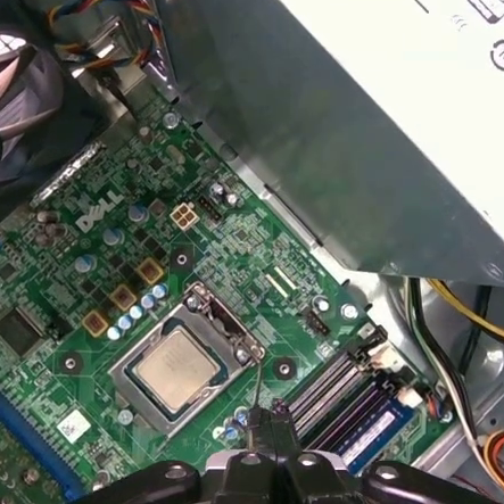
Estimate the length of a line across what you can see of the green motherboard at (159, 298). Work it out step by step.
True size ≈ 16.1 cm
Edge pixels: (23, 418), (266, 205)
Apparent size = √((266 − 23)² + (418 − 205)²) = 323 px
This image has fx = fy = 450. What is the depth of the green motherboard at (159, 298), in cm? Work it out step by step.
Distance = focal length × true size ÷ apparent size = 450 × 16.1 ÷ 323 = 22.4 cm
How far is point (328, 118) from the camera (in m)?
0.114
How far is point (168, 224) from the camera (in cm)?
22.9
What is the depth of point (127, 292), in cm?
21.8
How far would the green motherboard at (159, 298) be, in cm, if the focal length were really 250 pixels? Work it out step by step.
Distance = focal length × true size ÷ apparent size = 250 × 16.1 ÷ 323 = 12.5 cm
